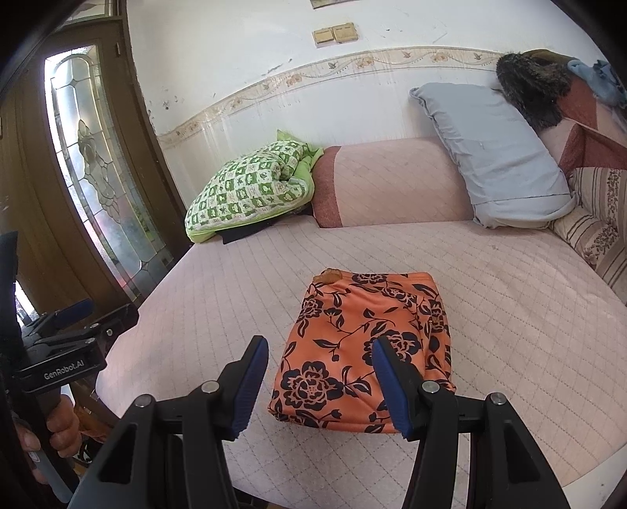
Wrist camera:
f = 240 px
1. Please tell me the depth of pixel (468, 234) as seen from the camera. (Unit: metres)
0.525 metres, roughly.
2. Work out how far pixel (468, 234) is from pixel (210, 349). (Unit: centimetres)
Close to 65.0 centimetres.
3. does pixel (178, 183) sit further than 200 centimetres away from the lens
no
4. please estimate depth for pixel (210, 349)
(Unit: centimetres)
Depth: 41.3 centimetres.
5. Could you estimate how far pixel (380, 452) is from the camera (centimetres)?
About 22.0 centimetres from the camera.
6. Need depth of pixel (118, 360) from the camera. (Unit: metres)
0.430 metres from the camera.
